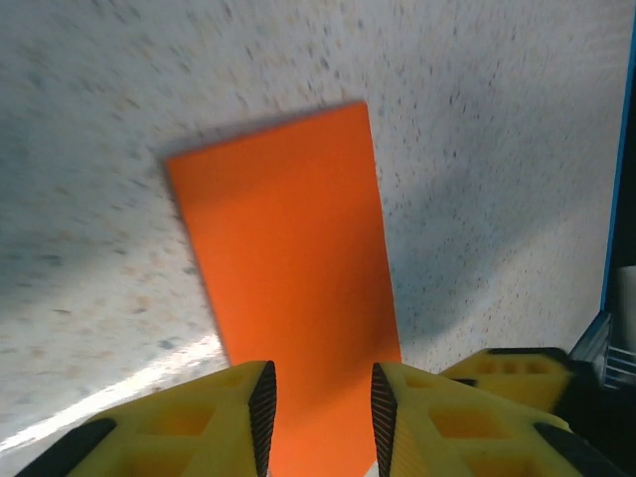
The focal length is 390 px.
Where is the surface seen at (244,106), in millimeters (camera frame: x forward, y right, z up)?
(138, -26, 47)

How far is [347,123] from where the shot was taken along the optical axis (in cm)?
17.2

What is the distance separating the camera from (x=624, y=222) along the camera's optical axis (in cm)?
56.3

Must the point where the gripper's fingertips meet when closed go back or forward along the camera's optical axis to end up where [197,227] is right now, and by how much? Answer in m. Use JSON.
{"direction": "forward", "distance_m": 0.040}

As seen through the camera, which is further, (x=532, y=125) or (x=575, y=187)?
(x=575, y=187)

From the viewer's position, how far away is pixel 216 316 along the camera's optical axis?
0.471ft

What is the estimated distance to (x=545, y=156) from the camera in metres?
0.329

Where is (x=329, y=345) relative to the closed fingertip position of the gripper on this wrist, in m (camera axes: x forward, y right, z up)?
(0.093, 0.004, -0.017)

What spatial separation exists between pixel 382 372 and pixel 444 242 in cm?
17.6

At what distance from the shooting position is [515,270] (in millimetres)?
323

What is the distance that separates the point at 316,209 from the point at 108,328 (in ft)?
0.295

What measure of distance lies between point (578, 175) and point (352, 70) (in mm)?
342

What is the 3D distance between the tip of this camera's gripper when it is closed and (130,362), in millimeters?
70

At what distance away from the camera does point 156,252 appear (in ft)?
0.411

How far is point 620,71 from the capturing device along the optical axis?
437mm

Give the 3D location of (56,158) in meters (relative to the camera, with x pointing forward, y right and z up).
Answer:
(0.104, -0.071, 0.022)

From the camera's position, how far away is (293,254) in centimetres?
16.3

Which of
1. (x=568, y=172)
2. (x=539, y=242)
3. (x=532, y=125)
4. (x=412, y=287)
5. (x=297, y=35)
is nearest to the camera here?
(x=297, y=35)

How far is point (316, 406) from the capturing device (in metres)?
0.187

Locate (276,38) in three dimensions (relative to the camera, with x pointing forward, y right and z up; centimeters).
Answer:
(14.2, -1.5, 7.4)

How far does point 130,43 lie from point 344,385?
17.3 cm

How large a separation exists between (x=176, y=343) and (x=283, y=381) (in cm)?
5.6

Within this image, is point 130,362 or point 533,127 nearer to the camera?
point 130,362

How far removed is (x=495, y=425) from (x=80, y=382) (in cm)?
11.5

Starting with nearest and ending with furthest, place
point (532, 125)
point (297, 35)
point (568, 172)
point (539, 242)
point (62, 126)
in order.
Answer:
point (62, 126)
point (297, 35)
point (532, 125)
point (539, 242)
point (568, 172)

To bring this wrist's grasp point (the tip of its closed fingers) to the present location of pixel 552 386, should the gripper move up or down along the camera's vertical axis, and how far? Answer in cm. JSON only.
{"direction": "down", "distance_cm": 3.4}
